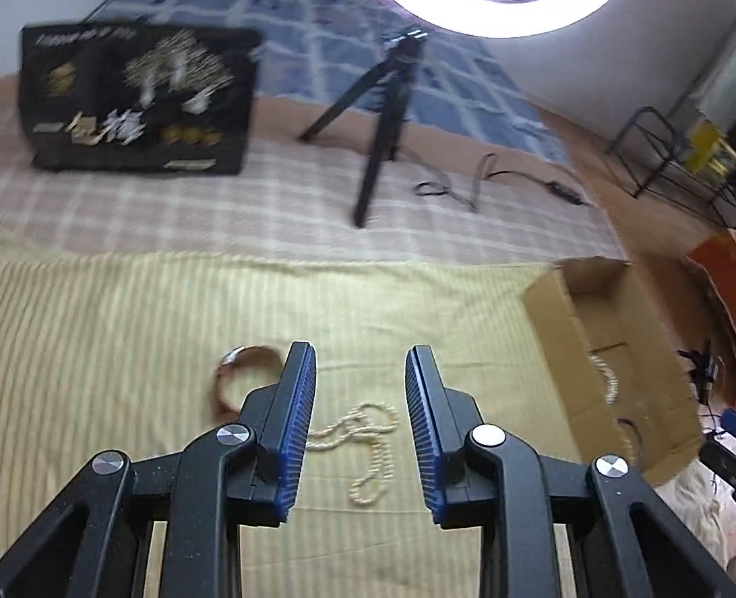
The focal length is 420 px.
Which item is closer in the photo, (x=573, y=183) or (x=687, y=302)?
(x=573, y=183)

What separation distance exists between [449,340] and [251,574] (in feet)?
0.844

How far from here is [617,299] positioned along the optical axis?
47.2 centimetres

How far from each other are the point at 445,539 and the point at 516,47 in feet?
6.074

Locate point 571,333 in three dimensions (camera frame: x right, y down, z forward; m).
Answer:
(0.194, 0.037, 0.363)

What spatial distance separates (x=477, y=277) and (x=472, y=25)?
0.254 m

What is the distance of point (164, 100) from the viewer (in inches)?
12.00

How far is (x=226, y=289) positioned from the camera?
1.051 ft

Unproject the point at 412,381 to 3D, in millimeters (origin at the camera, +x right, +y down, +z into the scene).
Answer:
(12, 22, 108)

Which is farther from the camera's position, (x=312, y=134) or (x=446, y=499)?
(x=312, y=134)

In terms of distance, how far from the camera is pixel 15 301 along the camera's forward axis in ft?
0.774

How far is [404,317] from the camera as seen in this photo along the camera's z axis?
0.370m

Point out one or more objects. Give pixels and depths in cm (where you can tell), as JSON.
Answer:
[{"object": "brown watch", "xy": [239, 375], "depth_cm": 29.0}, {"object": "yellow striped cloth", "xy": [20, 363], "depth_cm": 21.8}, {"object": "small pearl strand", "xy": [386, 457]}]

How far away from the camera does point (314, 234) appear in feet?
1.274

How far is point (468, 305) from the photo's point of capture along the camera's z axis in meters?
0.405

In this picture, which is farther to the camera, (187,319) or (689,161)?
(689,161)

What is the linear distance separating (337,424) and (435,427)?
8.78 inches

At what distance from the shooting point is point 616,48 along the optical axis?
1463 mm
